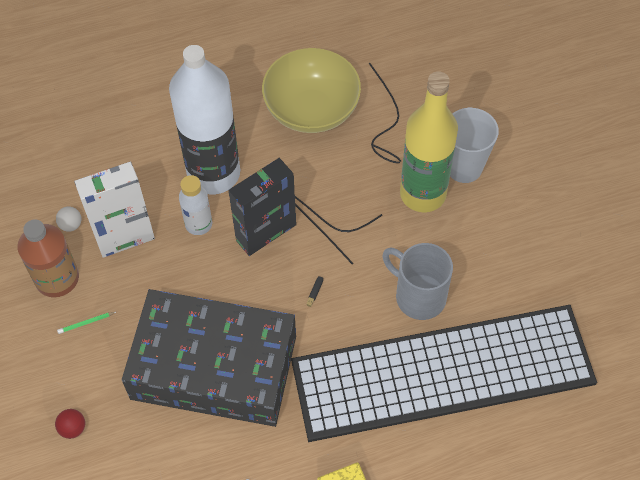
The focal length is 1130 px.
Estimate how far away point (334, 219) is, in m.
1.82
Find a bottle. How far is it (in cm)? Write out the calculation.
Location: (48, 259)
Opposite edges: (26, 268), (68, 247)
Apparent span = √((68 − 26)² + (268 − 247)²) = 47 px
Physical span ≈ 6.8 cm
Depth = focal length × physical span ÷ apparent span = 1130 × 6.8 ÷ 47 = 163.5 cm
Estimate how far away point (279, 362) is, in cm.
161.3
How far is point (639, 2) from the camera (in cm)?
202.7
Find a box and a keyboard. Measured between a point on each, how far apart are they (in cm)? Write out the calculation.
Box: at (263, 206), depth ≈ 169.2 cm
Keyboard: at (441, 372), depth ≈ 167.2 cm
Offset across the image ≈ 36.0 cm
Depth offset = 169.2 − 167.2 = 2.0 cm
Straight-line distance = √(offset across the image² + depth offset²) = √(36.0² + 2.0²) = 36.1 cm
